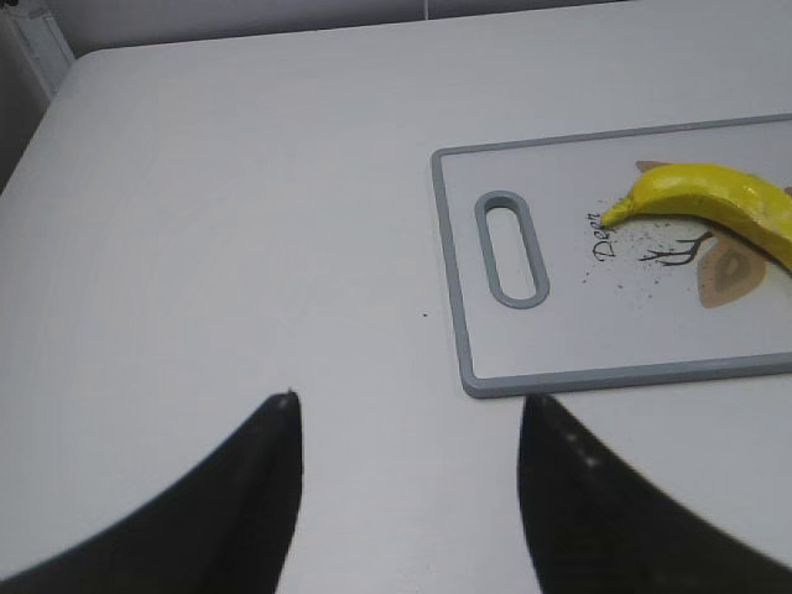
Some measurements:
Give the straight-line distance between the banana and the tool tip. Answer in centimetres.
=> 37.6 cm in a straight line.
